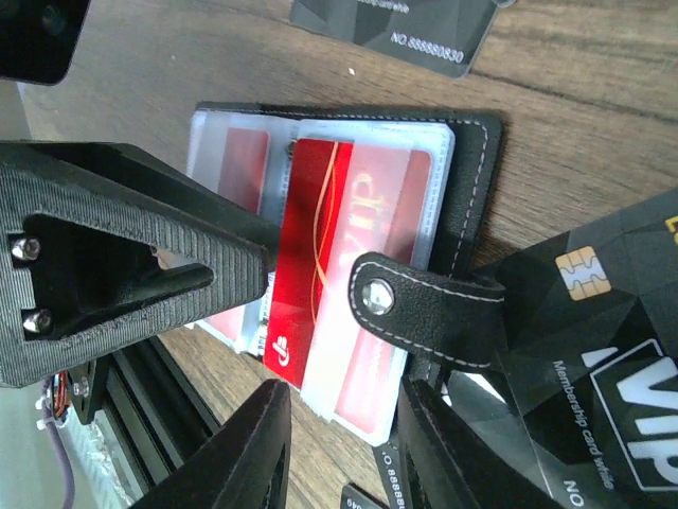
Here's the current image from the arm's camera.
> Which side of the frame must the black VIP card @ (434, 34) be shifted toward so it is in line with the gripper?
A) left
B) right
A) left
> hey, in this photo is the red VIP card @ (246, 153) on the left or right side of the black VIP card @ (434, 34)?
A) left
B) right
A) left
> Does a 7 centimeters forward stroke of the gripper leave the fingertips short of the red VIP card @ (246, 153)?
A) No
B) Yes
B) Yes
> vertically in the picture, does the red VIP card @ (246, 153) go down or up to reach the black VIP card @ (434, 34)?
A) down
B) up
B) up
